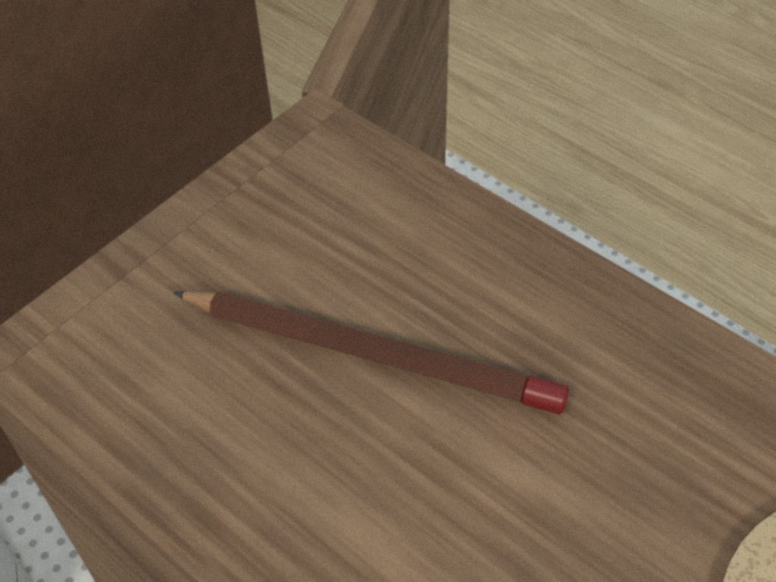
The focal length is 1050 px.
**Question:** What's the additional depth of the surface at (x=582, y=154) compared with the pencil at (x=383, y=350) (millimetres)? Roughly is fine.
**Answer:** 1429 mm.

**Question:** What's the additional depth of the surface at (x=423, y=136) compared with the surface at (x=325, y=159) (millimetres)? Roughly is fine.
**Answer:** 248 mm.

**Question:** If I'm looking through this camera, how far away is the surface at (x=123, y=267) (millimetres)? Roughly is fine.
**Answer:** 404 mm.

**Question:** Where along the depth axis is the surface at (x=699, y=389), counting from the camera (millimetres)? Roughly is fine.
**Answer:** 364 mm.

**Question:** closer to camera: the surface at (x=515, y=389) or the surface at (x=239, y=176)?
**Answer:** The surface at (x=515, y=389).

